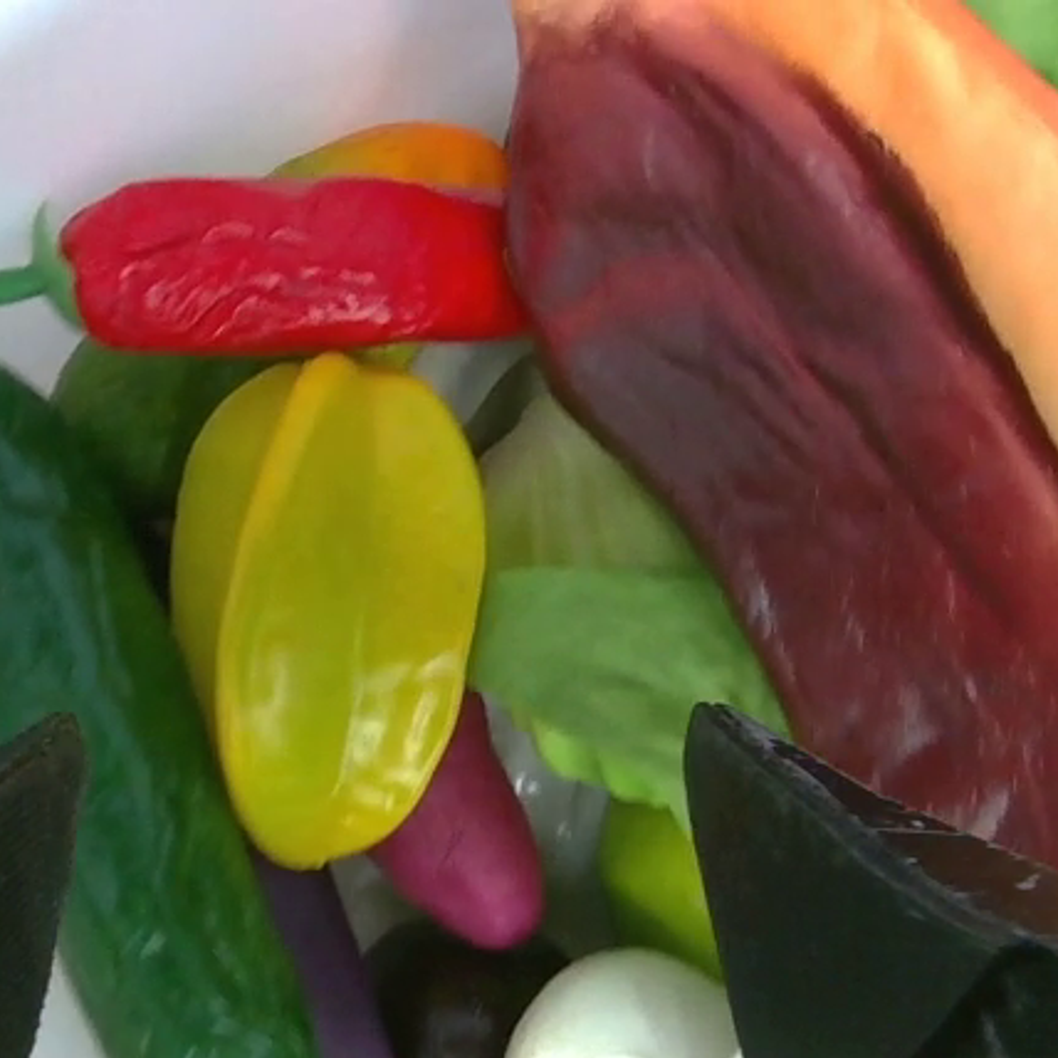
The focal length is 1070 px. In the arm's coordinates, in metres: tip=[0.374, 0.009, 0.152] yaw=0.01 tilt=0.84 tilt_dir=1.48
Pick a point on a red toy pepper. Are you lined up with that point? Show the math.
Red toy pepper: at (208, 265)
Spot straight below the gripper: (364, 696)
Gap right in the image ≈ -0.026 m
Gap up in the image ≈ 0.072 m
Image right, in the arm's axes = (cos(yaw), sin(yaw)) = (cos(0.01), sin(0.01)) = (1.000, 0.010)
Image up, in the arm's axes = (-sin(yaw), cos(yaw)) = (-0.010, 1.000)
Move = gap right × image right + gap up × image up = -0.026 × (1.000, 0.010) + 0.072 × (-0.010, 1.000) = (-0.027, 0.072) m
Goal = tip + move = (0.374, 0.009) + (-0.027, 0.072) = (0.347, 0.081) m
Length of the move = √((-0.027)² + 0.072²) = 0.077 m
Lined up (within 0.02 m)? 0.077 ≥ 0.02, so no
